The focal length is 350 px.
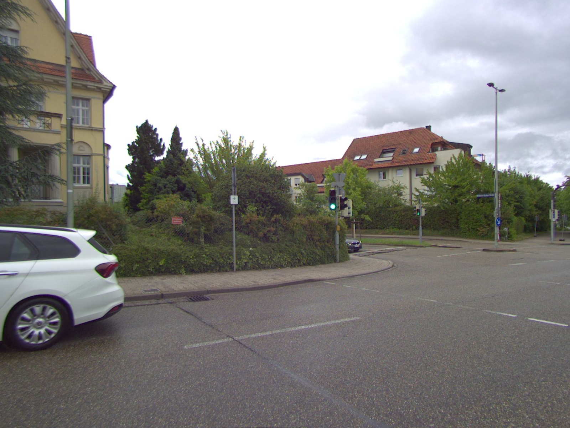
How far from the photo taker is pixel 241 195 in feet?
41.5

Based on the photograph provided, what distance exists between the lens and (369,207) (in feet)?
146

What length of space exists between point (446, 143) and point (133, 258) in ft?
167

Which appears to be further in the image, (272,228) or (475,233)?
(475,233)

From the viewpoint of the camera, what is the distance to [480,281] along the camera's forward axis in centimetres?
951

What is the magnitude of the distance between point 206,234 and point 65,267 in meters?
7.03

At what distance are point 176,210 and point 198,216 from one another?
1525 mm

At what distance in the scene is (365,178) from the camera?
46896 mm

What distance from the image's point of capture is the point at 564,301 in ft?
23.6

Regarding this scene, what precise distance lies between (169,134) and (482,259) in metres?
17.0

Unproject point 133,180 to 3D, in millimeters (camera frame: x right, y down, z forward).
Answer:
(-9525, -2021, 21559)

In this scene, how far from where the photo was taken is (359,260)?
14.6 meters

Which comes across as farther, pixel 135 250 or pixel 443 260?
pixel 443 260

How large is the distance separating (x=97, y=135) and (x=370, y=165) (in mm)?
37885

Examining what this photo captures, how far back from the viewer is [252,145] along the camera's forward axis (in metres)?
17.5

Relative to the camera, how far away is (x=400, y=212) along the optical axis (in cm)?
4154

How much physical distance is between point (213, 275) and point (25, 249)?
5.53 metres

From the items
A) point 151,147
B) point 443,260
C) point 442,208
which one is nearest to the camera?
point 443,260

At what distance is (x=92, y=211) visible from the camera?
8.50 metres

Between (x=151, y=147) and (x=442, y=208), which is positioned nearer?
(x=151, y=147)

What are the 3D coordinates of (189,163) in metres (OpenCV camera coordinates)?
(-5.53, -2.77, 19.93)

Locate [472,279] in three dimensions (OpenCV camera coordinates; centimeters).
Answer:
(514, 174, 997)

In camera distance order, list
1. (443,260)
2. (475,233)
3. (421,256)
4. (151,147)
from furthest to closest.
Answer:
(475,233)
(151,147)
(421,256)
(443,260)
